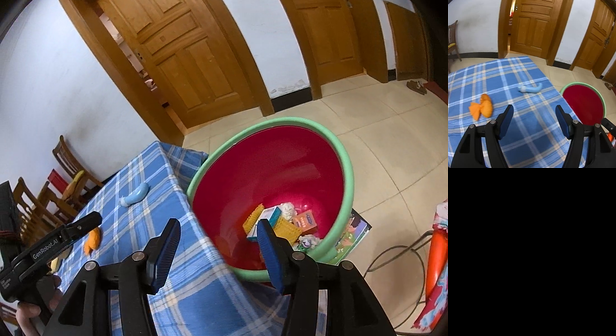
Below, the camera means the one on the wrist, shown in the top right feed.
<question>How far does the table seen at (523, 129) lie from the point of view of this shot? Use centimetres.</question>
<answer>15.3 cm</answer>
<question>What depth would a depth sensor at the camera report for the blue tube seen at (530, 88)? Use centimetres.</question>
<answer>21.7 cm</answer>
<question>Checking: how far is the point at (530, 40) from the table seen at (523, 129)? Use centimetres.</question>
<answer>149.2 cm</answer>
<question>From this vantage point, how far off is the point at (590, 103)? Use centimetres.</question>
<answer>32.0 cm</answer>
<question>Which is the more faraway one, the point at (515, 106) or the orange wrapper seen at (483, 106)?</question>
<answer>the point at (515, 106)</answer>
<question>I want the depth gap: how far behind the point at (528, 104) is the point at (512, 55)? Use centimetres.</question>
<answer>125.0 cm</answer>
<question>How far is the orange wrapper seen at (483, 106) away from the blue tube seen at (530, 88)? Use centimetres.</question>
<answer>13.2 cm</answer>
